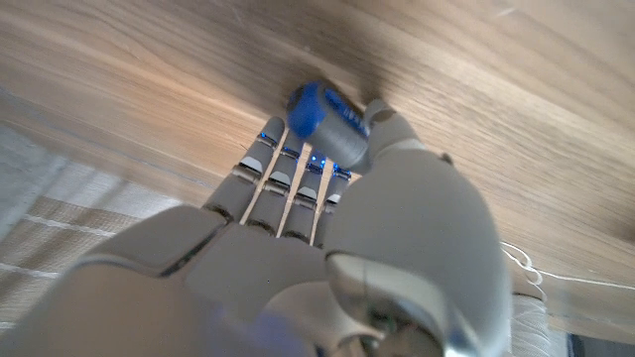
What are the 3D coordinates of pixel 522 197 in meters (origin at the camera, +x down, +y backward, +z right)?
(0.008, -0.176, 0.160)

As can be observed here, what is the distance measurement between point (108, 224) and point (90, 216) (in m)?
0.049

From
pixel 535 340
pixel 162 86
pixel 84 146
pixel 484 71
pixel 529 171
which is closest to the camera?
pixel 484 71

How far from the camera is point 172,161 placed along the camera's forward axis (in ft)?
1.178

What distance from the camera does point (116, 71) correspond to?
0.644 feet

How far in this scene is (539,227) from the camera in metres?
0.203

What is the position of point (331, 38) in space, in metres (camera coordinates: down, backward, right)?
(-0.071, -0.114, 0.005)

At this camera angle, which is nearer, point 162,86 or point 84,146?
point 162,86

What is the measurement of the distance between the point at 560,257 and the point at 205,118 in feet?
1.299

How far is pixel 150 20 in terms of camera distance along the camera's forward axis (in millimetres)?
139

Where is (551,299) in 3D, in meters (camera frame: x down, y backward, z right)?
(0.182, -0.382, 0.398)

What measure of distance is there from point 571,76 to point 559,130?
33 mm

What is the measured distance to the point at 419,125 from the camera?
14.5cm

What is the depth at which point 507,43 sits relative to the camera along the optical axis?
0.310ft

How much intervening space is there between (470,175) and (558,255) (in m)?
0.173

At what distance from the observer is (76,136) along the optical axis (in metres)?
0.400

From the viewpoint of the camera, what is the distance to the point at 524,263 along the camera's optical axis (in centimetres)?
28.1

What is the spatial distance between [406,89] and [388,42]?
1.11 inches

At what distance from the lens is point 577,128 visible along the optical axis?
116 millimetres

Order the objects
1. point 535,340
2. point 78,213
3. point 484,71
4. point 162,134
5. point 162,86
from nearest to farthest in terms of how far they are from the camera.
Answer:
point 484,71 → point 162,86 → point 162,134 → point 535,340 → point 78,213

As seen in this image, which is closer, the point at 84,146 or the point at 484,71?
the point at 484,71

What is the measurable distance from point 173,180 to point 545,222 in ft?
1.896

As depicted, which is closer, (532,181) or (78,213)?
(532,181)
